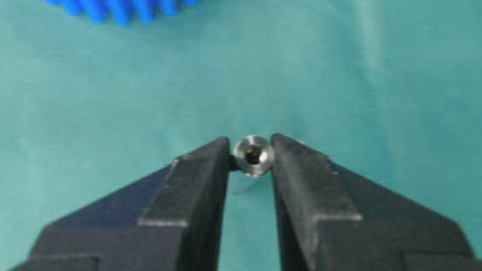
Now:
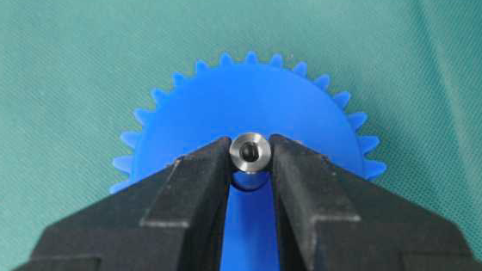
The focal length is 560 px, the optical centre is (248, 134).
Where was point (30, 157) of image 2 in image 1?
out of view
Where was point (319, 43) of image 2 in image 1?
out of view
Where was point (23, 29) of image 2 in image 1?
out of view
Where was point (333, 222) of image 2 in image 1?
on the gripper
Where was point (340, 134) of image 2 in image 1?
out of view
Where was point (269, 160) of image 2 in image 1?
moved
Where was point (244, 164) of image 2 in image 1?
moved
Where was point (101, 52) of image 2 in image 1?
out of view
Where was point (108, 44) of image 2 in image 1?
out of view
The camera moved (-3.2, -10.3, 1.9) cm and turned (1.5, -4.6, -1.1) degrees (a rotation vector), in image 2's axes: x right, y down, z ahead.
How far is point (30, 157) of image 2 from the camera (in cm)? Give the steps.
Match in image 1: out of view, so can't triangulate
Depth: about 21.2 cm
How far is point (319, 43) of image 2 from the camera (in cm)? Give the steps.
Match in image 1: out of view, so can't triangulate
Depth: about 22.2 cm
